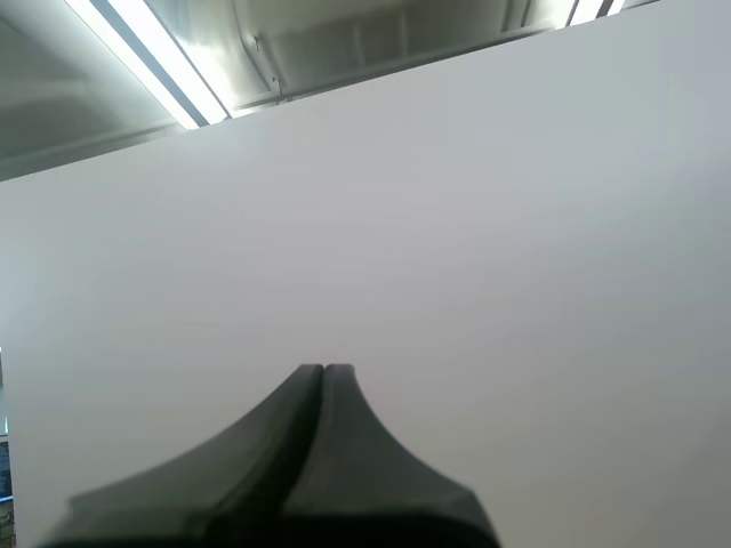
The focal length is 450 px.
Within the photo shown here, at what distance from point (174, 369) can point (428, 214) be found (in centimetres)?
35.3

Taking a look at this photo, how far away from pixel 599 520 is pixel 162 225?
59.5 centimetres

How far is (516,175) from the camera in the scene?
0.518 metres

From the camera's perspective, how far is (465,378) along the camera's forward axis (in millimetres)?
486

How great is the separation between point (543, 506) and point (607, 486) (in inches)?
2.68

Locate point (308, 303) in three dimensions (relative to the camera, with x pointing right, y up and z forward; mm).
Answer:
(-76, -35, 520)

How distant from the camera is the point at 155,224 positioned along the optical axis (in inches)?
21.96

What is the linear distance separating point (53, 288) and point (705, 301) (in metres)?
0.765

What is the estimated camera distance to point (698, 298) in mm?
469

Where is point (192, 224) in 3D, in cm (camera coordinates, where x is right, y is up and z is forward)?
(-22.6, 6.1, 55.2)

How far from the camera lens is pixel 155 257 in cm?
55.0

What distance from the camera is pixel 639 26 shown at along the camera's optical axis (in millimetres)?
527

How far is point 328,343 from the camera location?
51.0 centimetres

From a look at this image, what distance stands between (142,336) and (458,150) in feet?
1.452

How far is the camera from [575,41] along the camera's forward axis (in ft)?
1.749

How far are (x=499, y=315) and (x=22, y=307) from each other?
591 millimetres

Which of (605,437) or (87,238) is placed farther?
(87,238)

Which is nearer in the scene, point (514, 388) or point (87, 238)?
point (514, 388)

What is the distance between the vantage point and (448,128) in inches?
21.03

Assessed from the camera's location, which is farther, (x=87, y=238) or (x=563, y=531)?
(x=87, y=238)

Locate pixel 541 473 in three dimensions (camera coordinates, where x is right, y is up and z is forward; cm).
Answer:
(17.6, -21.0, 46.2)
